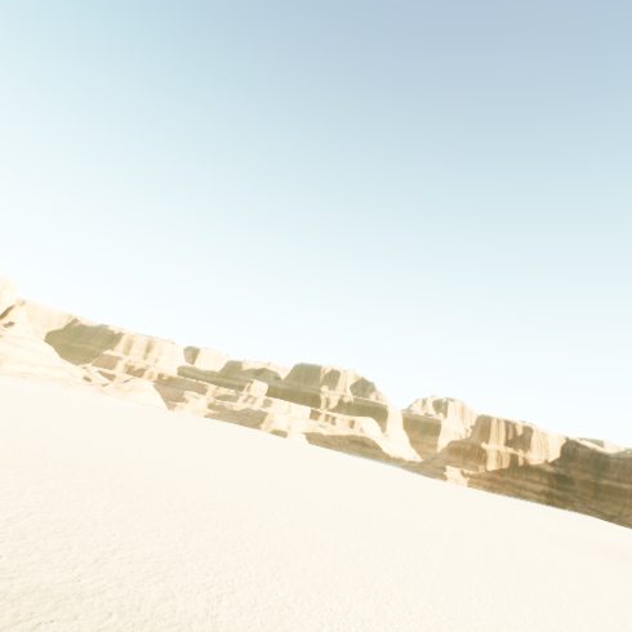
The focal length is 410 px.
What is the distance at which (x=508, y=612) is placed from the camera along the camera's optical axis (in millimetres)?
15614

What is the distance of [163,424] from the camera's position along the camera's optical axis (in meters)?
58.7

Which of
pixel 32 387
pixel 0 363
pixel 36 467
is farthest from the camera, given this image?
pixel 0 363

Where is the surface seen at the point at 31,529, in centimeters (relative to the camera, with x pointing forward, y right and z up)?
(1323, -840, -635)

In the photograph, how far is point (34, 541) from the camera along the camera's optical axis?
12460 millimetres

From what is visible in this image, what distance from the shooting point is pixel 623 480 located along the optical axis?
3068 inches

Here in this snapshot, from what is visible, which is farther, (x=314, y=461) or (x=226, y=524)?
(x=314, y=461)

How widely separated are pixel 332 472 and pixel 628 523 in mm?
59672

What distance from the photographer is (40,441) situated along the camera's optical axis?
88.1 ft

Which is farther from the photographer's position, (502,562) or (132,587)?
(502,562)

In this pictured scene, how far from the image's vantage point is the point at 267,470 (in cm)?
3863

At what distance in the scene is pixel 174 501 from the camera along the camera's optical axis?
20299 mm

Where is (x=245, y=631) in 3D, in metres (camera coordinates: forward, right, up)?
(10.15, -1.58, -7.35)

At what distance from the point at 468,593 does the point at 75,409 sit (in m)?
48.4

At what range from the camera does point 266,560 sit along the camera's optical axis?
49.8 ft

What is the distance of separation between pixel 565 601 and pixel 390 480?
40750 mm

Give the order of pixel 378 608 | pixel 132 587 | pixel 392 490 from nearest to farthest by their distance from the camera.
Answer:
pixel 132 587 → pixel 378 608 → pixel 392 490

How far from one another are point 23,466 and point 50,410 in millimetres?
27316

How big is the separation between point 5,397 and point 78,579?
4377 cm

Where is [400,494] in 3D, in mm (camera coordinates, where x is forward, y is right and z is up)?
(44436, 9202, -18999)

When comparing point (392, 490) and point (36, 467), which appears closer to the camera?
point (36, 467)

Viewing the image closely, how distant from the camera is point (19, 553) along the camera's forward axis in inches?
452

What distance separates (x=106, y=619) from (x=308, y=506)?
18.5 metres
